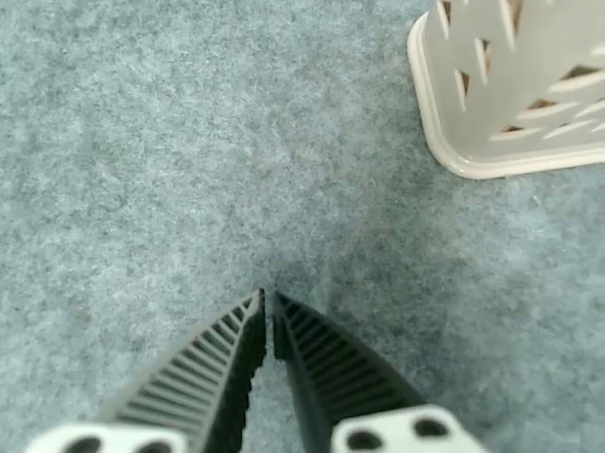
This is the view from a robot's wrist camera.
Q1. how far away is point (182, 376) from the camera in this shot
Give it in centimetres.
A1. about 9.3 centimetres

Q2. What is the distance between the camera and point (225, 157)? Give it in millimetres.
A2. about 150 millimetres

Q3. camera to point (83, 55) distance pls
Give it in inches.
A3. about 5.9 inches

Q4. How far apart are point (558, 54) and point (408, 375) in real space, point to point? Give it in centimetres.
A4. about 10.2 centimetres

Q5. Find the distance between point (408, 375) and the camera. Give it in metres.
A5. about 0.143 metres

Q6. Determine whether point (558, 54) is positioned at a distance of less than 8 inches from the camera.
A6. yep

